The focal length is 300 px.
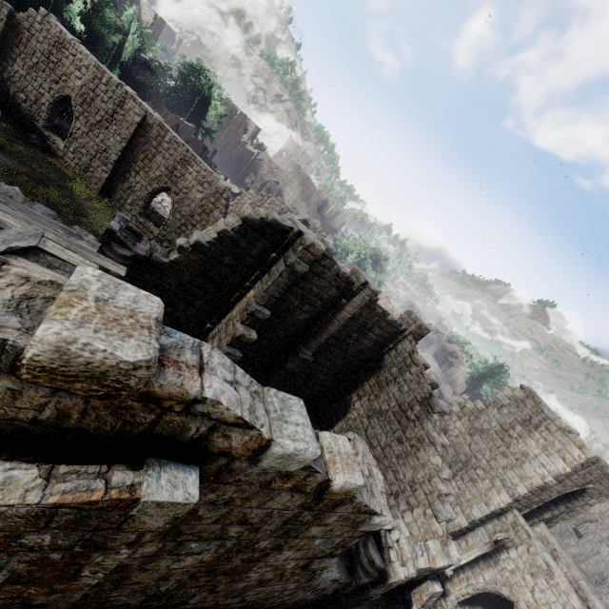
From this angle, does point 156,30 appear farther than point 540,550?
Yes

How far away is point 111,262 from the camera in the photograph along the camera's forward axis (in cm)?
586

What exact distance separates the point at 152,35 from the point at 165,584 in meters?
62.6

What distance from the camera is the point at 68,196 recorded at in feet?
59.1

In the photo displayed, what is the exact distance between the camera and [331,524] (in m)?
5.16

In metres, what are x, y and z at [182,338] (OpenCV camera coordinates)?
(-1.06, 0.29, 2.64)

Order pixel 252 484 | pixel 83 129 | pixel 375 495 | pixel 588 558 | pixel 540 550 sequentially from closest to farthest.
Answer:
pixel 252 484 → pixel 375 495 → pixel 540 550 → pixel 83 129 → pixel 588 558

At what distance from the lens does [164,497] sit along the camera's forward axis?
2318 mm

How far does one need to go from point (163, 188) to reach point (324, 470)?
70.4 feet

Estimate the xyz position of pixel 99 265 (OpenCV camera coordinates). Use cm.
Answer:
(-373, -72, 554)

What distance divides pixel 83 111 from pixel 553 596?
35.5 meters

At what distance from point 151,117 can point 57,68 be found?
6.67 metres

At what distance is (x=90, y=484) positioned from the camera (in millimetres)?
2180

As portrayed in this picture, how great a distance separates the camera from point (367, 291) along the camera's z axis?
46.9 feet

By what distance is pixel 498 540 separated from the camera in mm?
13578

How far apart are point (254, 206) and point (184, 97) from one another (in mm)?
24578

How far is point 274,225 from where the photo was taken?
11.5m

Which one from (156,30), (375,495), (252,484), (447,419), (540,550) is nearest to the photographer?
(252,484)

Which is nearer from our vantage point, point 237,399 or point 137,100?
point 237,399

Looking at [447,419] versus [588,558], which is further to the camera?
[588,558]

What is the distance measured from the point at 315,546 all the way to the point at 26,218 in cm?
771

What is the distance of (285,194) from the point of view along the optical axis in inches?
3071

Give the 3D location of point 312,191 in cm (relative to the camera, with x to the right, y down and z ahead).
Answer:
(204, -2849, 7694)
